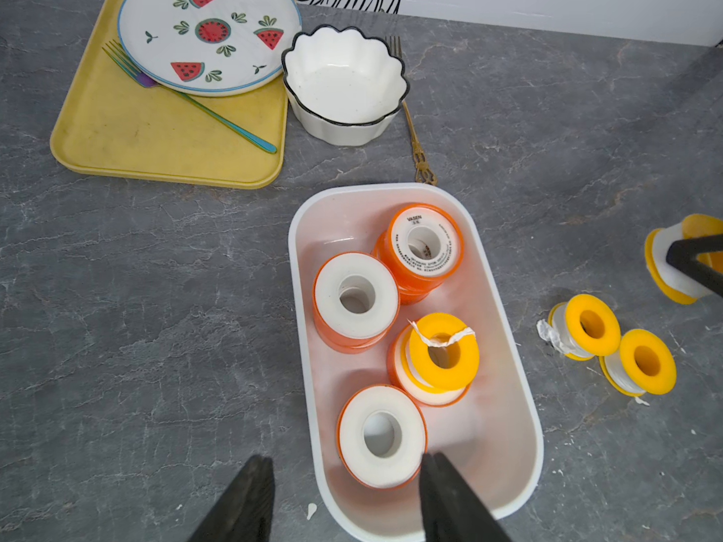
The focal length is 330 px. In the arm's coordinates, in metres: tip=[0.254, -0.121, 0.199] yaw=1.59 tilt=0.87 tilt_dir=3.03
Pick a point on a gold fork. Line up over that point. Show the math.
Gold fork: at (414, 134)
Going straight down, the gripper lands at: (313, 444)
Gap right in the picture ≈ 0.114 m
Gap up in the picture ≈ 0.316 m
Picture right, in the arm's axes = (cos(yaw), sin(yaw)) = (cos(1.59), sin(1.59)) = (-0.019, 1.000)
Picture up, in the arm's axes = (-sin(yaw), cos(yaw)) = (-1.000, -0.019)
Move = gap right × picture right + gap up × picture up = 0.114 × (-0.019, 1.000) + 0.316 × (-1.000, -0.019) = (-0.318, 0.108) m
Target = tip + move = (0.254, -0.121) + (-0.318, 0.108) = (-0.064, -0.013) m
Distance to move = √((-0.318)² + 0.108²) = 0.336 m
Lined up before the move (within 0.02 m)? 0.336 ≥ 0.02, so no
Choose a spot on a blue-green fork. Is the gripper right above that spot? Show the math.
Blue-green fork: at (213, 115)
Going straight down, the gripper lands at: (313, 444)
Gap right in the picture ≈ -0.118 m
Gap up in the picture ≈ 0.306 m
Picture right, in the arm's axes = (cos(yaw), sin(yaw)) = (cos(1.59), sin(1.59)) = (-0.019, 1.000)
Picture up, in the arm's axes = (-sin(yaw), cos(yaw)) = (-1.000, -0.019)
Move = gap right × picture right + gap up × picture up = -0.118 × (-0.019, 1.000) + 0.306 × (-1.000, -0.019) = (-0.304, -0.124) m
Target = tip + move = (0.254, -0.121) + (-0.304, -0.124) = (-0.050, -0.245) m
Distance to move = √((-0.304)² + (-0.124)²) = 0.328 m
Lined up (within 0.02 m)? 0.328 ≥ 0.02, so no
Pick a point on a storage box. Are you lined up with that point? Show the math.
Storage box: at (486, 432)
Going straight down, the gripper lands at: (313, 444)
Gap right in the picture ≈ 0.151 m
Gap up in the picture ≈ 0.005 m
Picture right, in the arm's axes = (cos(yaw), sin(yaw)) = (cos(1.59), sin(1.59)) = (-0.019, 1.000)
Picture up, in the arm's axes = (-sin(yaw), cos(yaw)) = (-1.000, -0.019)
Move = gap right × picture right + gap up × picture up = 0.151 × (-0.019, 1.000) + 0.005 × (-1.000, -0.019) = (-0.008, 0.151) m
Target = tip + move = (0.254, -0.121) + (-0.008, 0.151) = (0.246, 0.030) m
Distance to move = √((-0.008)² + 0.151²) = 0.151 m
Lined up (within 0.02 m)? 0.151 ≥ 0.02, so no
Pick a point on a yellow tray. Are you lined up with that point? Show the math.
Yellow tray: at (162, 134)
Going straight down, the gripper lands at: (313, 444)
Gap right in the picture ≈ -0.166 m
Gap up in the picture ≈ 0.278 m
Picture right, in the arm's axes = (cos(yaw), sin(yaw)) = (cos(1.59), sin(1.59)) = (-0.019, 1.000)
Picture up, in the arm's axes = (-sin(yaw), cos(yaw)) = (-1.000, -0.019)
Move = gap right × picture right + gap up × picture up = -0.166 × (-0.019, 1.000) + 0.278 × (-1.000, -0.019) = (-0.275, -0.171) m
Target = tip + move = (0.254, -0.121) + (-0.275, -0.171) = (-0.021, -0.292) m
Distance to move = √((-0.275)² + (-0.171)²) = 0.324 m
Lined up (within 0.02 m)? 0.324 ≥ 0.02, so no
